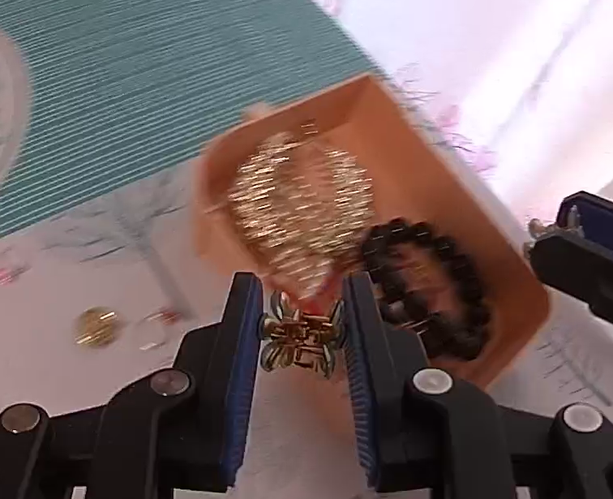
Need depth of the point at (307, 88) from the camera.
Close to 33.0 cm.

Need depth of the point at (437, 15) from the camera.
Close to 41.9 cm.

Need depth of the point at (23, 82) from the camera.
Close to 27.6 cm.

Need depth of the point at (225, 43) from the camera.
Close to 33.1 cm.

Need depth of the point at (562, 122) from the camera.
Close to 34.6 cm.

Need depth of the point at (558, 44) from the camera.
Close to 35.4 cm.

